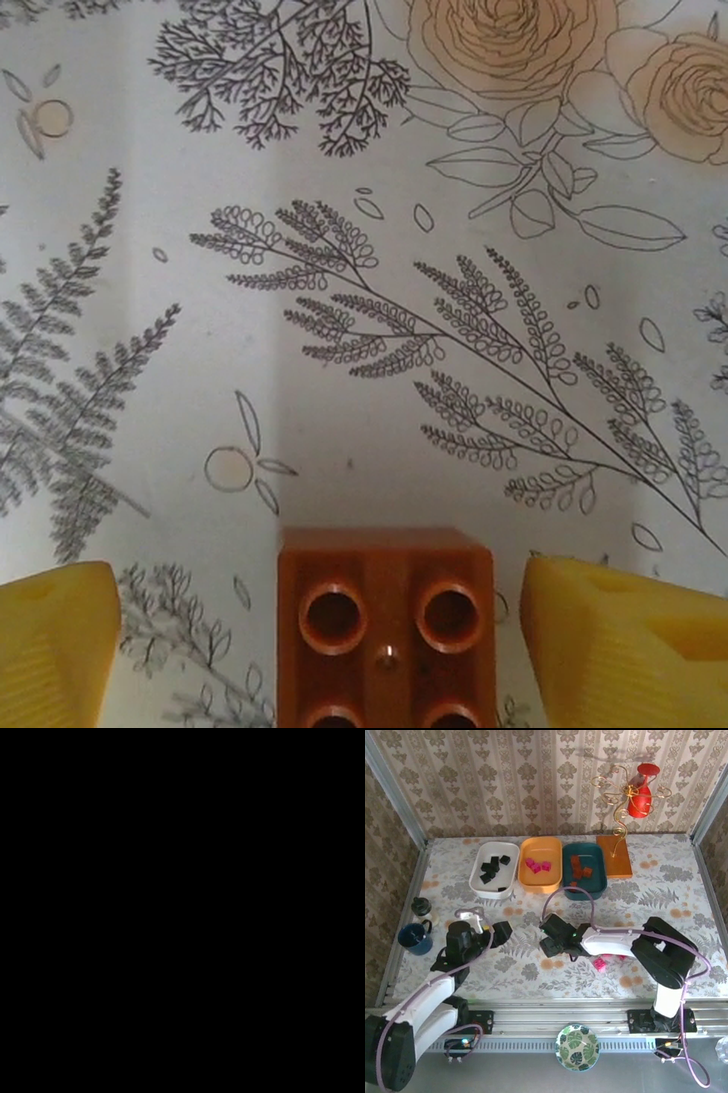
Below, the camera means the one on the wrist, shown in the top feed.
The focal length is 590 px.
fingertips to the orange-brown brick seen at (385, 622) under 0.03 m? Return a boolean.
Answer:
true
